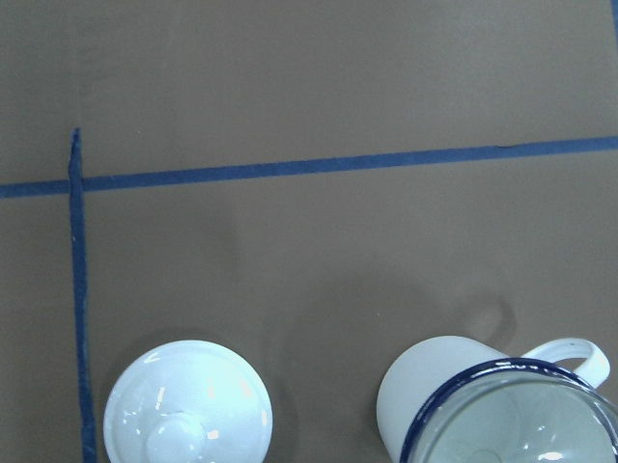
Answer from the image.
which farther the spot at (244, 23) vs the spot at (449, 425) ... The spot at (244, 23)
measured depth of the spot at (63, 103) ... 31 centimetres
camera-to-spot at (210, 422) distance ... 28 centimetres
